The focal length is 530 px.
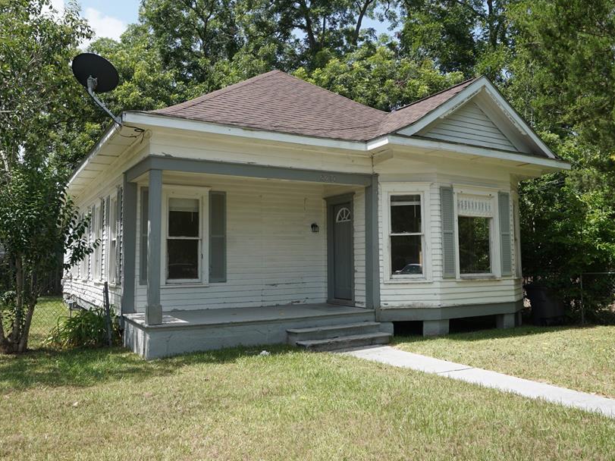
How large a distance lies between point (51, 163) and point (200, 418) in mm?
6412

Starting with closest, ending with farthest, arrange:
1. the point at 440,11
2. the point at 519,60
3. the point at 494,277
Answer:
1. the point at 494,277
2. the point at 519,60
3. the point at 440,11

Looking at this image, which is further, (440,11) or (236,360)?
(440,11)

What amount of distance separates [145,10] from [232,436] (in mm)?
28828

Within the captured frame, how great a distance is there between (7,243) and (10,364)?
1817 mm

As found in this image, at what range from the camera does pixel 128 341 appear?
28.9 feet

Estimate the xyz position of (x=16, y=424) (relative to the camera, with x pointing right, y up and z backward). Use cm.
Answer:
(-255, -170, -481)

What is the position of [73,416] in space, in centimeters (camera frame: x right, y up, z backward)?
(-214, -170, -499)

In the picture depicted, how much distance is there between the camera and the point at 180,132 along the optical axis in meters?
8.09

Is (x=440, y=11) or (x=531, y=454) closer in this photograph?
(x=531, y=454)

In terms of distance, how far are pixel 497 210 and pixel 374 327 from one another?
362 cm

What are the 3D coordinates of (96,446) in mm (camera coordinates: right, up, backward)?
(-1628, -1674, -4223)

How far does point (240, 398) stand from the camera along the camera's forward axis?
5.49 m

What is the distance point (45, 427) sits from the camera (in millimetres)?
4697

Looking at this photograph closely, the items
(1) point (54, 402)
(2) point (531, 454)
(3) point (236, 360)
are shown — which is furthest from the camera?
(3) point (236, 360)

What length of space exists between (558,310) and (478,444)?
8.41m

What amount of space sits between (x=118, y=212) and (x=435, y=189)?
241 inches

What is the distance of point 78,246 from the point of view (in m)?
8.81

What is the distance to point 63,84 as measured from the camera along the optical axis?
10307 millimetres

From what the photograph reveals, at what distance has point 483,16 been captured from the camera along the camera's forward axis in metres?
26.1

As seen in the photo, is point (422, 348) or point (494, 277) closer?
point (422, 348)

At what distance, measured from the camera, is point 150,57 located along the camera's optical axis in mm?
22990

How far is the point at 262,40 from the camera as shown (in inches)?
994
